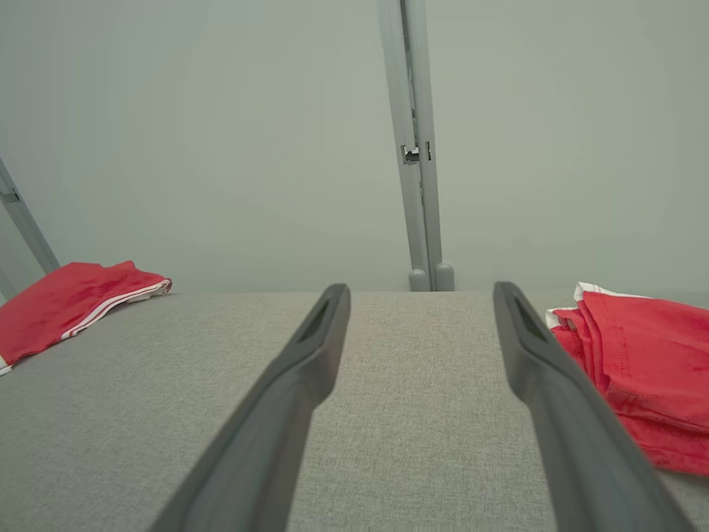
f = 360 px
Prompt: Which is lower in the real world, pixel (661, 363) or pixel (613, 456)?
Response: Pixel (661, 363)

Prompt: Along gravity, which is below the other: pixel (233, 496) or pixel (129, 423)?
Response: Pixel (129, 423)

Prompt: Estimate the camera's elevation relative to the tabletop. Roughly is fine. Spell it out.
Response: Twenty-three centimetres

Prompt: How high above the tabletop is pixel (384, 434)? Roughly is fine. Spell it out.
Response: Zero centimetres

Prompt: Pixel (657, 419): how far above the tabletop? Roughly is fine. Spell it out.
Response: Three centimetres

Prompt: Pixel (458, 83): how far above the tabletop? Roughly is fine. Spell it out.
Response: Twenty-three centimetres

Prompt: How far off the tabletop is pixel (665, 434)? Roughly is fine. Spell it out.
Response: Two centimetres

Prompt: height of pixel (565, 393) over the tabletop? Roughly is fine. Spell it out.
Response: Eighteen centimetres

